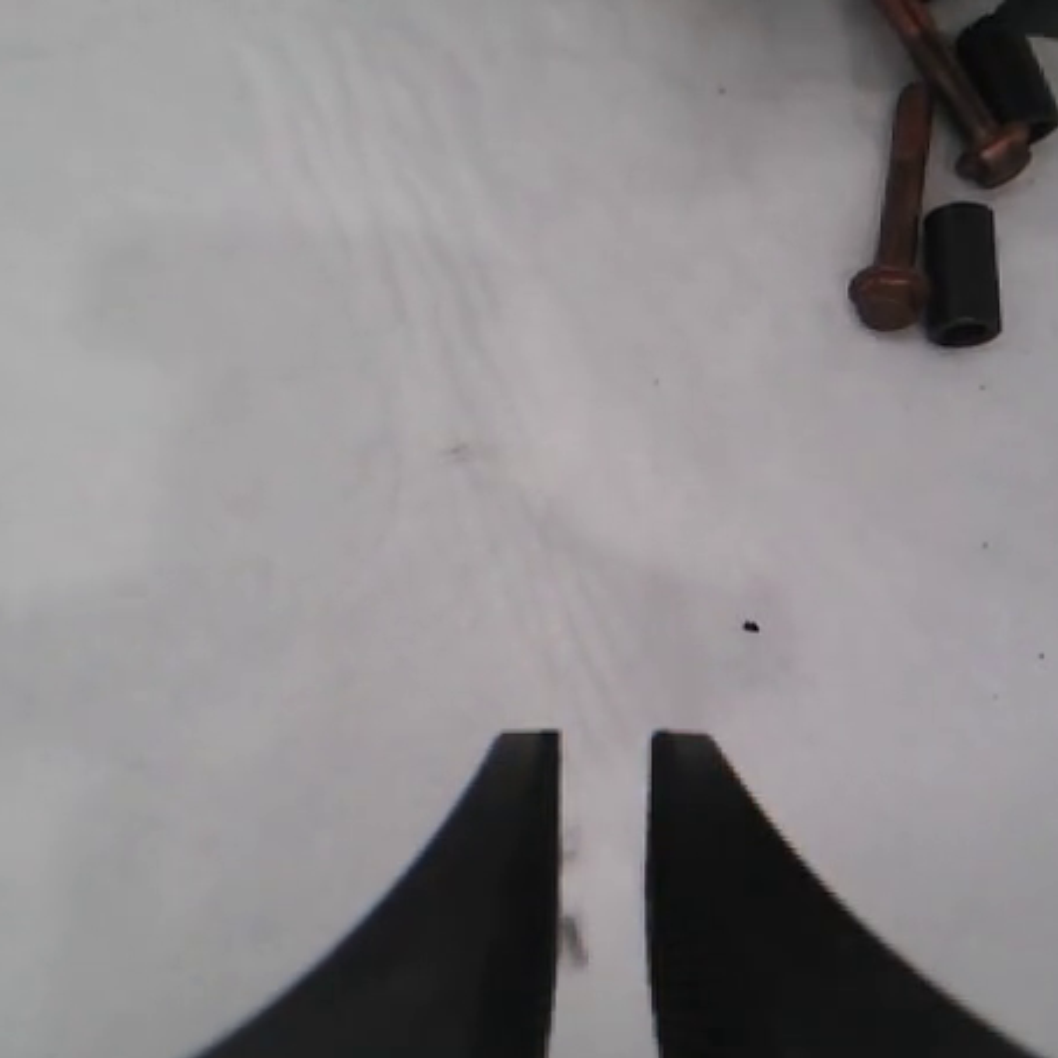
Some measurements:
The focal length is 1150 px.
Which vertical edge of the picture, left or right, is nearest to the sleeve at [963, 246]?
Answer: right
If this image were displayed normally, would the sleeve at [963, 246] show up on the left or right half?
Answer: right
